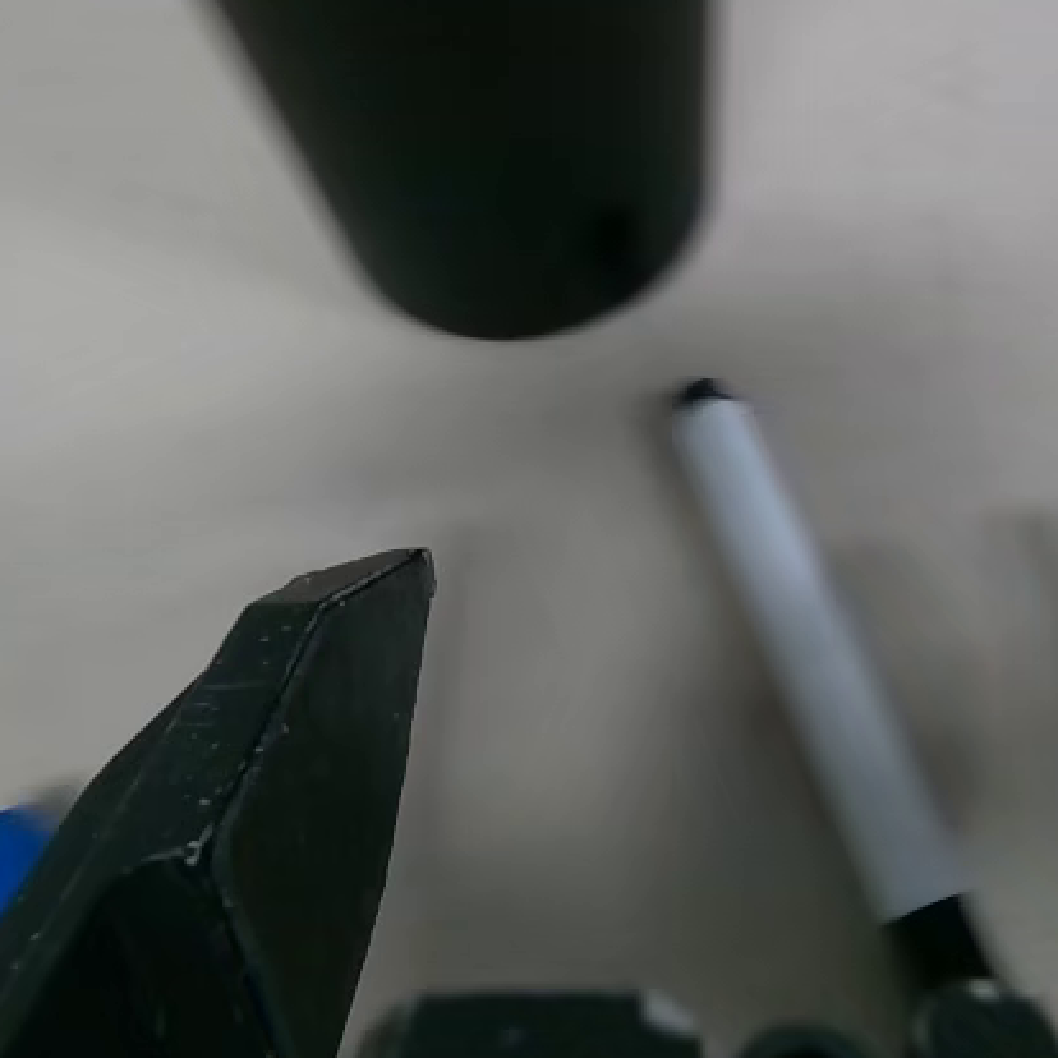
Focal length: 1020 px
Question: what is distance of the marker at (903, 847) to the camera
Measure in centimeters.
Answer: Around 10 cm

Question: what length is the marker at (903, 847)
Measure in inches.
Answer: Around 3 in

